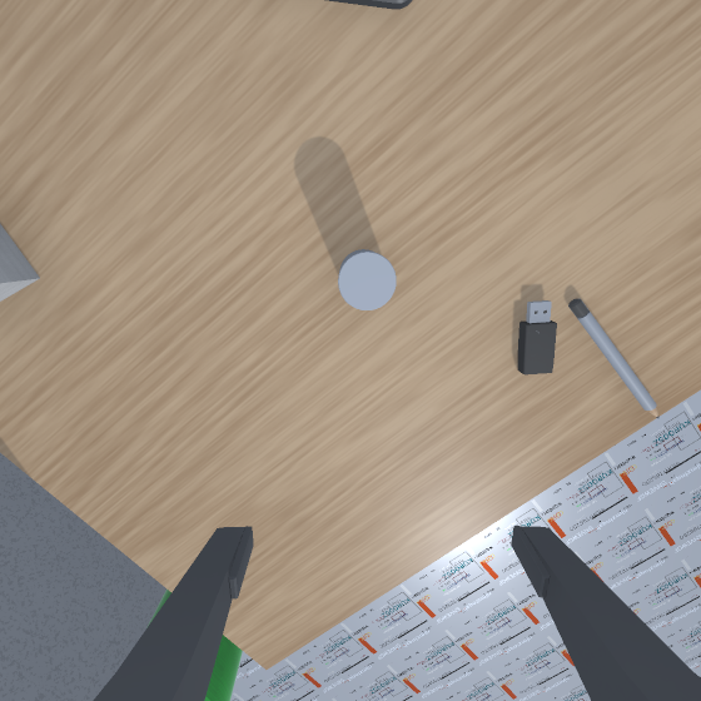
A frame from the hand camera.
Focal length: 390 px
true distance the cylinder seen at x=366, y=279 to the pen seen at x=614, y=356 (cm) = 16.2
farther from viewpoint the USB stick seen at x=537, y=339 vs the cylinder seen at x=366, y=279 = USB stick
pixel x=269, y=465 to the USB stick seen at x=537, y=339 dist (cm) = 18.4
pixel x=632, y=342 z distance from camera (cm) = 23.5
